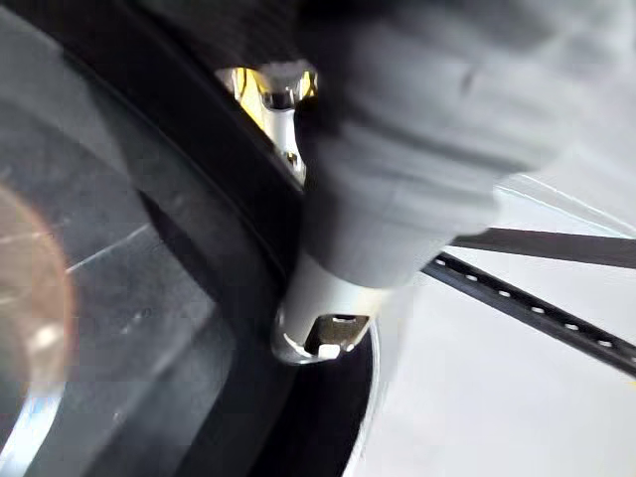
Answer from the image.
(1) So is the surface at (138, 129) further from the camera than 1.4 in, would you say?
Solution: Yes.
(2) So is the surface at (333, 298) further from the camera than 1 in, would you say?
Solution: Yes.
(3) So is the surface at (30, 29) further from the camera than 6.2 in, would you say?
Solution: No.
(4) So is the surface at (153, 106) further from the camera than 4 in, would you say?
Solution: No.
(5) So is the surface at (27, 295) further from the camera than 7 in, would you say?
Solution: No.
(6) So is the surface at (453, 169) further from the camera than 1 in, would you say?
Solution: Yes.
